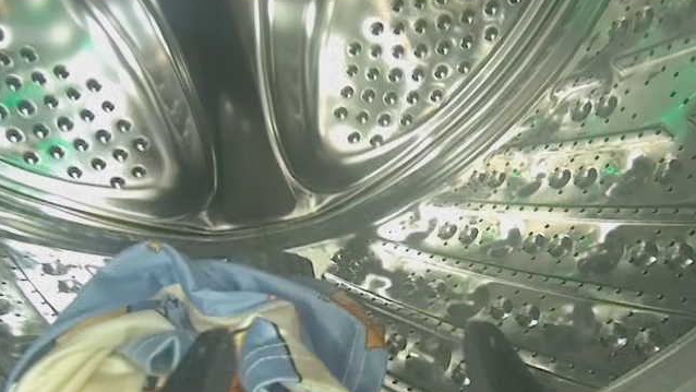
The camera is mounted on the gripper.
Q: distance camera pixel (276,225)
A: I'd say 36.8 centimeters.
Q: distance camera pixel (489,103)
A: I'd say 33.8 centimeters.
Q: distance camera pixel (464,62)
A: I'd say 33.8 centimeters.
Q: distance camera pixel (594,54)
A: I'd say 30.4 centimeters.
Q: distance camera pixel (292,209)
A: I'd say 36.6 centimeters.
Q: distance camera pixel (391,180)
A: I'd say 35.7 centimeters.
